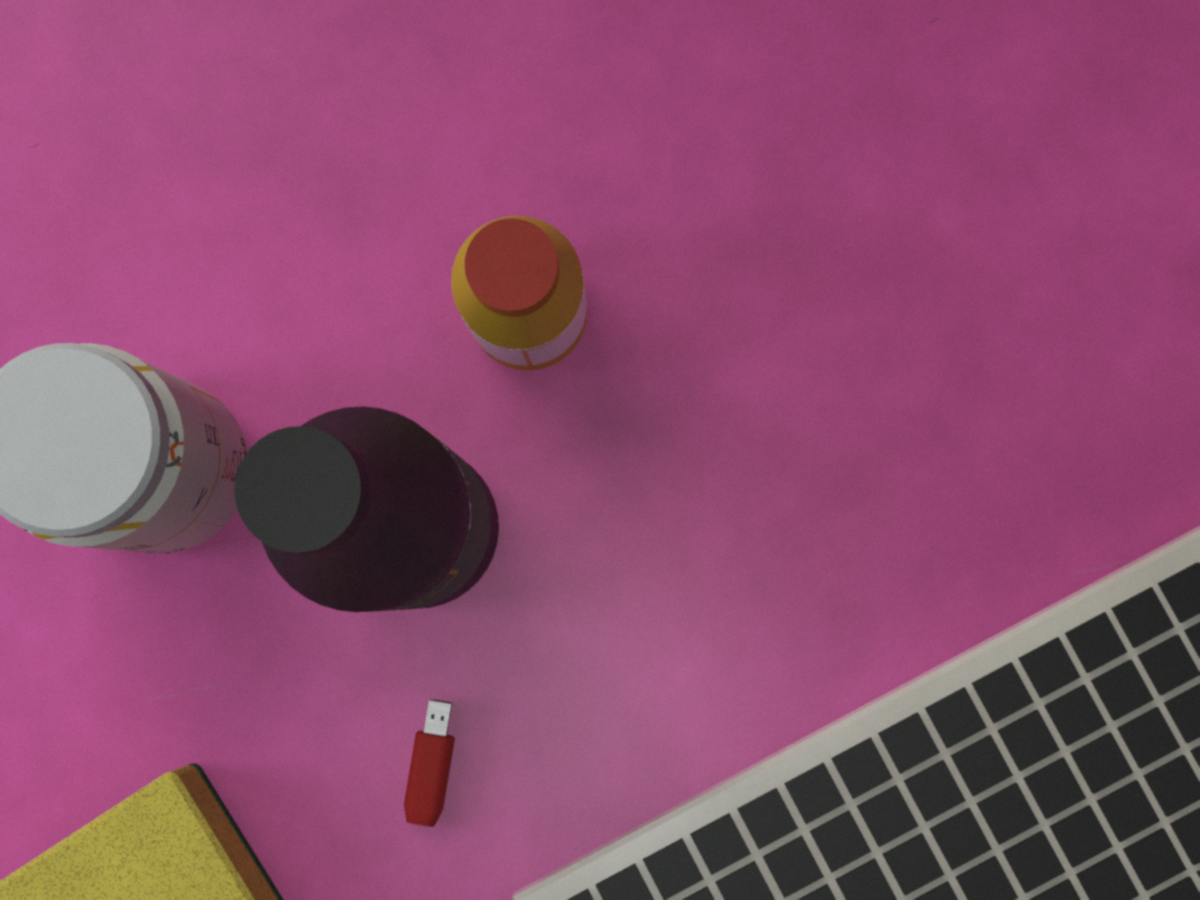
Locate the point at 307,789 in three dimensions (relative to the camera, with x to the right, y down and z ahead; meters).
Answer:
(-0.107, 0.124, 0.630)

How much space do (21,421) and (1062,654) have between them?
14.23 inches

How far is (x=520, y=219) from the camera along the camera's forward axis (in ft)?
1.813

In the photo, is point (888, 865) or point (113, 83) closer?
point (888, 865)

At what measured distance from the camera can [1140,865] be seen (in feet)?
1.987

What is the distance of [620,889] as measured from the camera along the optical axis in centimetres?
60.8

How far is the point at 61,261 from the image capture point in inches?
25.53

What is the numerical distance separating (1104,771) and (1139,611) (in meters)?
0.058

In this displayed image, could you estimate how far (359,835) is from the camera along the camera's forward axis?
0.628 metres

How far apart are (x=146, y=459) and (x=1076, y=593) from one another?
0.330 m

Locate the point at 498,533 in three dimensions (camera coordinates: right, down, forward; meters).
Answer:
(-0.038, 0.031, 0.636)

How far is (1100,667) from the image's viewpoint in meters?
0.615

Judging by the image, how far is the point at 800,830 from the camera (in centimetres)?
61.2

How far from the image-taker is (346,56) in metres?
0.653

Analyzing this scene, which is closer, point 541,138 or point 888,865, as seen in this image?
point 888,865

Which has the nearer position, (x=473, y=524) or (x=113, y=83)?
(x=473, y=524)

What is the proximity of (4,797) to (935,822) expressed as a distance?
1.111ft
